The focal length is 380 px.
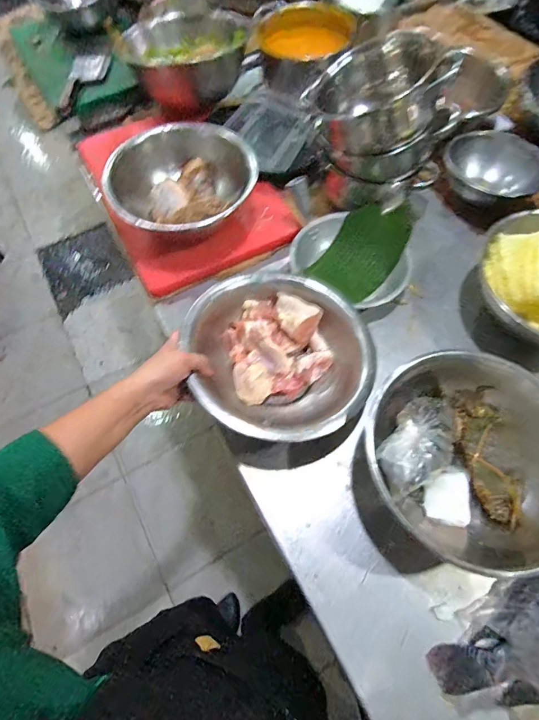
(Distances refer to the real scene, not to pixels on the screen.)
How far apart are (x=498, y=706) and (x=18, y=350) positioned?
6.100 feet

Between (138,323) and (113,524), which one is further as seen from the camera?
(138,323)

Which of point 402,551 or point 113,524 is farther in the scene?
point 113,524

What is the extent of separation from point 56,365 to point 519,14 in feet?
8.696

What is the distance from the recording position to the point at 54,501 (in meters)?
0.398

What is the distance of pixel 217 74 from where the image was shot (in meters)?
0.780

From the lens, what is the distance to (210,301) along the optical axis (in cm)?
55.9

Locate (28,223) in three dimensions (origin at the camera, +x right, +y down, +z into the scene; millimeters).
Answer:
(-1199, -683, 1900)

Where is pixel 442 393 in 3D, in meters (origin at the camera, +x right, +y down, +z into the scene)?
(0.236, 0.046, 0.517)

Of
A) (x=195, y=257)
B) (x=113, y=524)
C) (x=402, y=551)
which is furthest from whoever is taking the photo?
(x=113, y=524)

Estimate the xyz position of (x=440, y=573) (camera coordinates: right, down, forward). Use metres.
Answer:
(0.221, 0.275, 0.492)

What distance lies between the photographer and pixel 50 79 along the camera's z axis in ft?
3.350

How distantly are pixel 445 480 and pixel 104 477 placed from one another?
4.083ft

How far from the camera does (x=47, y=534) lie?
4.233ft

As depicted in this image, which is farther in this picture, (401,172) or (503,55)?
(503,55)

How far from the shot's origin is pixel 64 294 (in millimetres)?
1762

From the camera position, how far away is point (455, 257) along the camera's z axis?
0.694 m

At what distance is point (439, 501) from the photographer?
49.5 cm

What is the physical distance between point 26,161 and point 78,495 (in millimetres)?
1908

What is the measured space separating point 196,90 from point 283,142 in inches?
8.02

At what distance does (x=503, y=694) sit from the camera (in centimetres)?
42.8

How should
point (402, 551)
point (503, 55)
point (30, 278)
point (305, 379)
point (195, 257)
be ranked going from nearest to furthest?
point (402, 551), point (305, 379), point (195, 257), point (503, 55), point (30, 278)

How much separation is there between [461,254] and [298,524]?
1.812 feet
